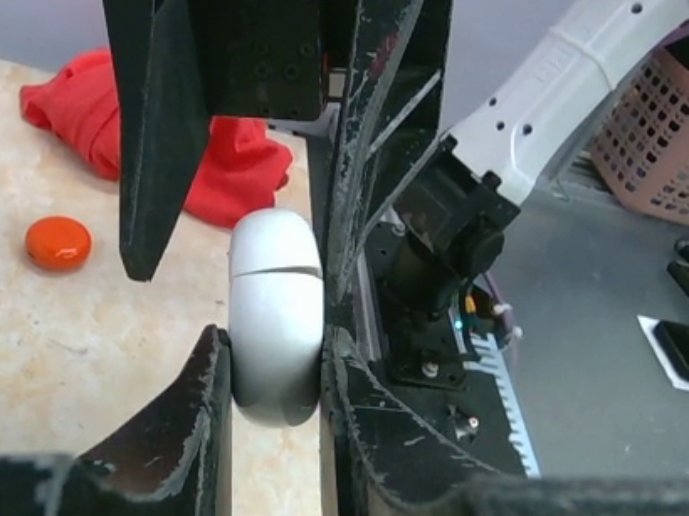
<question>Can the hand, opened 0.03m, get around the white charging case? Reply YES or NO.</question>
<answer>YES</answer>
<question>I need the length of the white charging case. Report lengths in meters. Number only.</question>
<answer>0.047</answer>
